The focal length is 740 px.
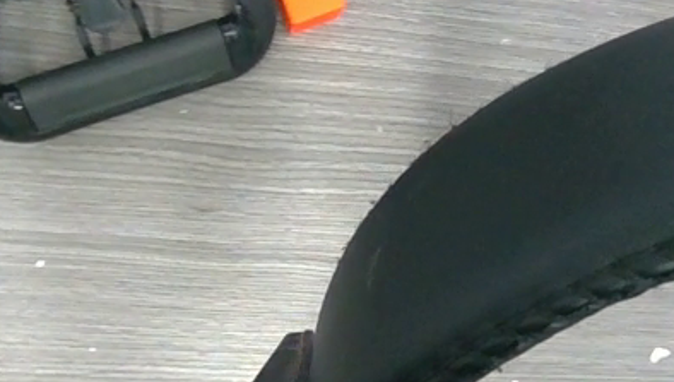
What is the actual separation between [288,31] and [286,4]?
1.8 centimetres

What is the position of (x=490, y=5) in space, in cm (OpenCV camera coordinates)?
(7.5, -9.0, 37.3)

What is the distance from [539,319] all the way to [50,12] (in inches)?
12.47

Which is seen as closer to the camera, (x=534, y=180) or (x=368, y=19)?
(x=534, y=180)

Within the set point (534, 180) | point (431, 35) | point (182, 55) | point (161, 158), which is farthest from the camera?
point (431, 35)

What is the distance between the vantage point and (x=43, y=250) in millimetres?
335

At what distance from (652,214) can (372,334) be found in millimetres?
33

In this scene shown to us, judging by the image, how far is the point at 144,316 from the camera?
0.342 meters

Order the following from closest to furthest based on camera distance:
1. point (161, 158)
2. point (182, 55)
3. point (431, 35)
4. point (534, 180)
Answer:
point (534, 180) < point (182, 55) < point (161, 158) < point (431, 35)

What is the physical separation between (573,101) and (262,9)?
0.263 meters

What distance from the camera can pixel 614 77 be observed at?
79 mm

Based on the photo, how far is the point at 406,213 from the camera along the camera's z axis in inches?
3.50

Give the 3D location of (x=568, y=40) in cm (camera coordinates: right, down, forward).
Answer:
(11.7, -7.5, 38.0)

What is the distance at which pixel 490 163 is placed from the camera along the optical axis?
0.083 meters

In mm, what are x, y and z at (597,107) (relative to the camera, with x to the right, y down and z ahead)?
(27, -9, 78)

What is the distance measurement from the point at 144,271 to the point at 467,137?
278mm

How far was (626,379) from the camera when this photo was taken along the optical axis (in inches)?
15.11

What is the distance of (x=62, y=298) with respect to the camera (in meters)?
0.336

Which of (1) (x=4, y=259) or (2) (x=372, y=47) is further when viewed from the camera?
(2) (x=372, y=47)

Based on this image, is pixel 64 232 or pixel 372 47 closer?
pixel 64 232

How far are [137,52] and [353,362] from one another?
262 millimetres

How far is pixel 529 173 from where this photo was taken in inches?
3.07

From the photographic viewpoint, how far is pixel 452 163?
8.7 cm
